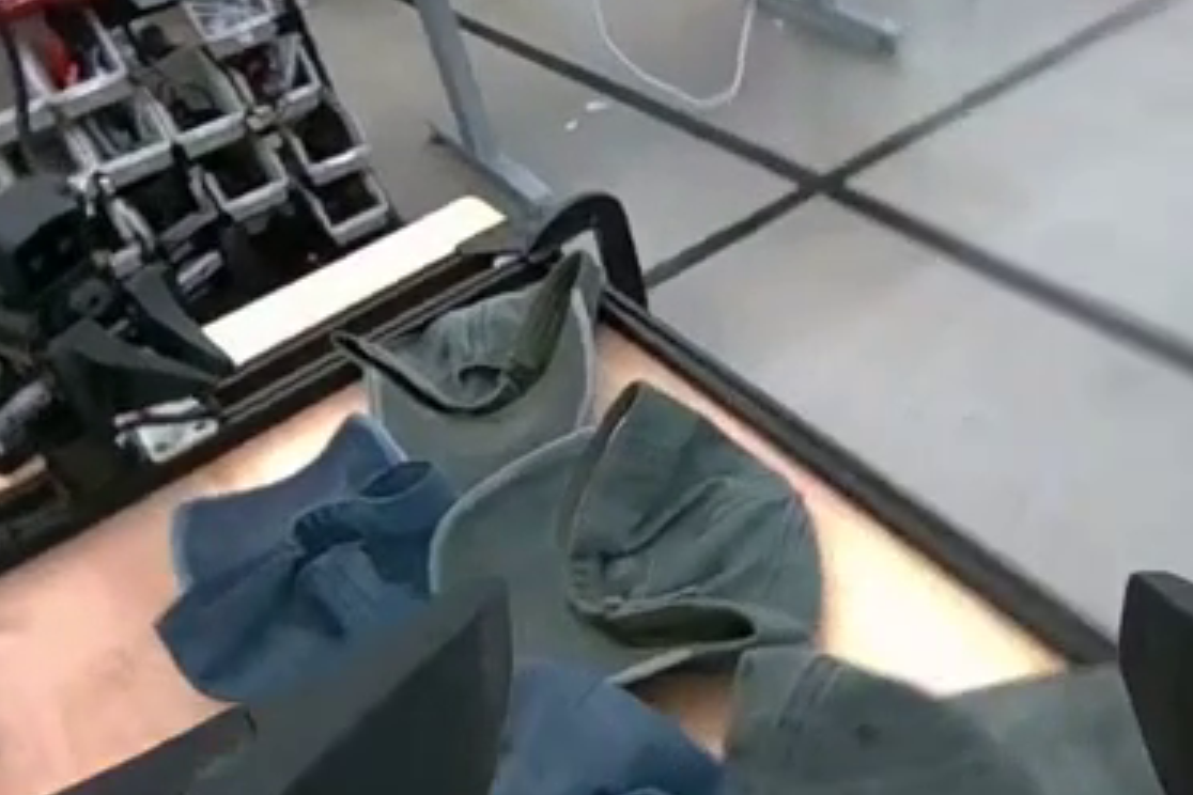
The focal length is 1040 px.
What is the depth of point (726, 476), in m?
0.624
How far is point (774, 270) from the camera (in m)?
2.343
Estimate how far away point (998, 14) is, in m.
3.100
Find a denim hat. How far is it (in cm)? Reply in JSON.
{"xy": [331, 588], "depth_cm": 62.0}
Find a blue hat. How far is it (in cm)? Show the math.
Location: (232, 527)
Opposite edges: (175, 553), (389, 443)
Size in the image = √((389 − 175)² + (553 − 443)²) = 241 px
Physical size ≈ 14.5 cm
Depth = focal length × physical size / size in the image = 1040 × 14.5 / 241 = 62.6 cm
